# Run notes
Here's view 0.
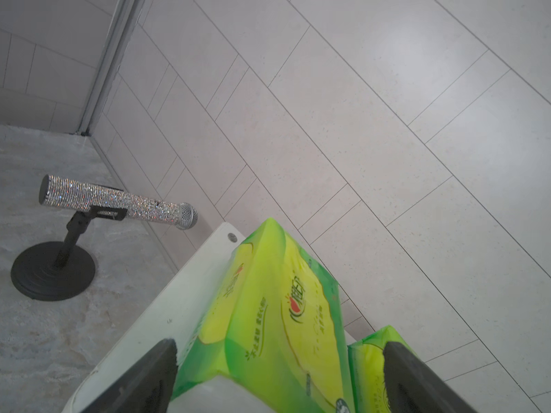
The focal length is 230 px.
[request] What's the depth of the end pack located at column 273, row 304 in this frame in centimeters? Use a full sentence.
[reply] The distance between the camera and the end pack located at column 273, row 304 comes out to 13.6 cm.
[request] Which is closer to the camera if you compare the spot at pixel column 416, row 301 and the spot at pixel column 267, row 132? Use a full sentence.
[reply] Of the spot at pixel column 267, row 132 and the spot at pixel column 416, row 301, the one nearer the lens is the spot at pixel column 416, row 301.
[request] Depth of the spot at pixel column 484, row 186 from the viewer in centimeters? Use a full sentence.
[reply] Relative to the camera, the spot at pixel column 484, row 186 sits at a depth of 33.0 cm.
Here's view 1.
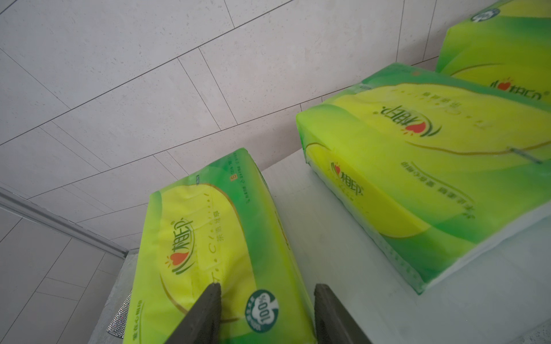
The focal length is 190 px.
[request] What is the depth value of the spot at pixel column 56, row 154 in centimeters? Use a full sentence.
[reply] The spot at pixel column 56, row 154 has a depth from the camera of 42.7 cm.
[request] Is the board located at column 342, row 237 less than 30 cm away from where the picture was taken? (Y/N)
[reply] Y
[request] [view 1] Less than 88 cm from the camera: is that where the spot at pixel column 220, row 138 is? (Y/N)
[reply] Y
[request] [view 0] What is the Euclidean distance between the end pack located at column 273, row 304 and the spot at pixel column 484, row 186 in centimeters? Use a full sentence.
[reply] As the crow flies, the end pack located at column 273, row 304 to the spot at pixel column 484, row 186 is 36.9 cm.
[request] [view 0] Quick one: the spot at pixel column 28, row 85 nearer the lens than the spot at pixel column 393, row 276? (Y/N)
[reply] N
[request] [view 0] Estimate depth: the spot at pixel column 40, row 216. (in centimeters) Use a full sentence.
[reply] From the lens, the spot at pixel column 40, row 216 is about 48.7 cm away.
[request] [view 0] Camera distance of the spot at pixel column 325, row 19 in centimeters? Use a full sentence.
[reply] From where the picture was taken, the spot at pixel column 325, row 19 is about 41.1 cm away.
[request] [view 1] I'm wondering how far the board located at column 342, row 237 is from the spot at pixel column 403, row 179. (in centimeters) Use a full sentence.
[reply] Between the spot at pixel column 403, row 179 and the board located at column 342, row 237, the distance is 7.4 cm.
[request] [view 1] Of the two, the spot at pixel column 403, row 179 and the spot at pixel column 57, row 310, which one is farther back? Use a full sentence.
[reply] In terms of distance to the camera, between the spot at pixel column 403, row 179 and the spot at pixel column 57, row 310 the larger belongs to the spot at pixel column 57, row 310.
